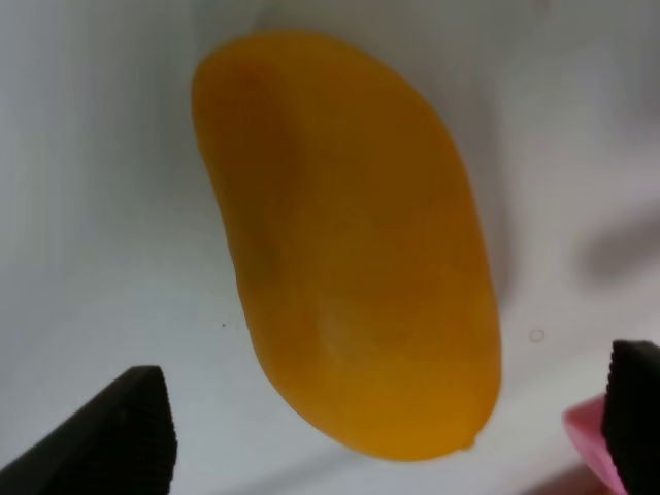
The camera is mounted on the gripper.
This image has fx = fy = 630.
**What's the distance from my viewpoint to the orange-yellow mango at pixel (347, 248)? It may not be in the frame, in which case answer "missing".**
16.0cm

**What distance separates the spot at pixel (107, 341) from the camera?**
21.5cm

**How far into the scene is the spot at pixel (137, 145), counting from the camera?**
19.0cm

